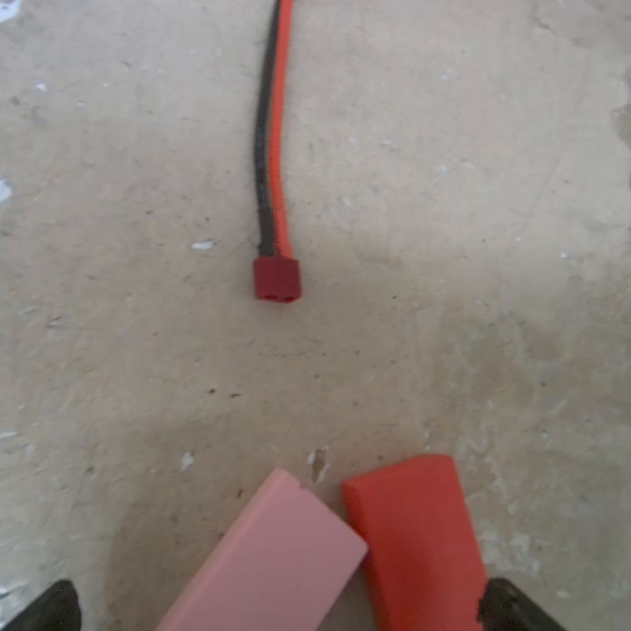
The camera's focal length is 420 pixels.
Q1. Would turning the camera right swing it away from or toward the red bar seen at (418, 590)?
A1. Toward

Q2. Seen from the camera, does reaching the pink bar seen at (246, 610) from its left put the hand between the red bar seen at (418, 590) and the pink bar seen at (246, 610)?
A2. No

